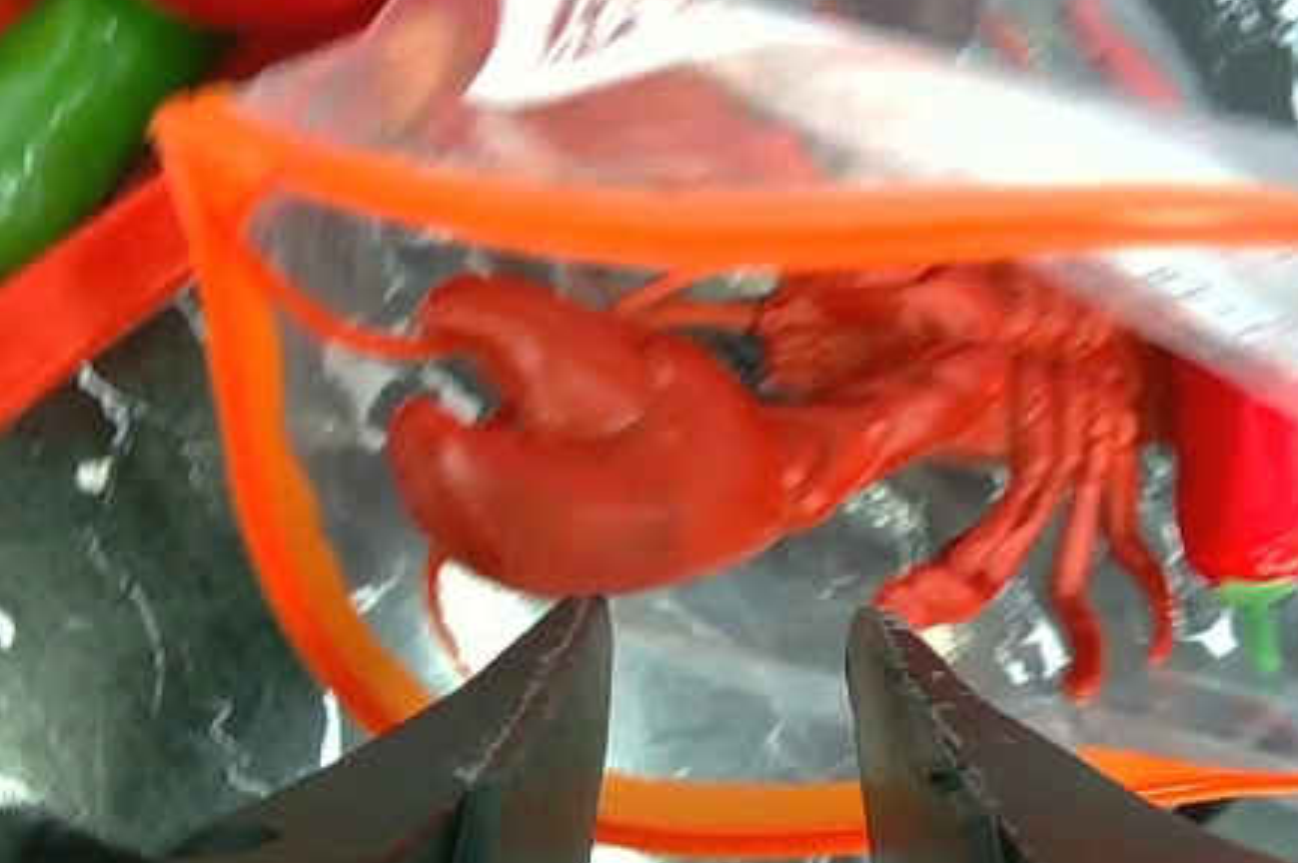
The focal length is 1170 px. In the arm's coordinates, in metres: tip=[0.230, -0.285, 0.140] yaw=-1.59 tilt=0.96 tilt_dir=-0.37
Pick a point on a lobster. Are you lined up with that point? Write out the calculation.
Lobster: at (625, 471)
Going straight down, the gripper lands at: (482, 577)
Offset right in the picture ≈ -0.003 m
Offset up in the picture ≈ 0.022 m
Picture right, in the arm's axes = (cos(yaw), sin(yaw)) = (cos(-1.59), sin(-1.59)) = (-0.019, -1.000)
Picture up, in the arm's axes = (-sin(yaw), cos(yaw)) = (1.000, -0.019)
Move = offset right × picture right + offset up × picture up = -0.003 × (-0.019, -1.000) + 0.022 × (1.000, -0.019) = (0.022, 0.003) m
Target = tip + move = (0.230, -0.285) + (0.022, 0.003) = (0.252, -0.282) m
Distance to move = √(0.022² + 0.003²) = 0.022 m
Lined up (within 0.02 m)? 0.022 ≥ 0.02, so no
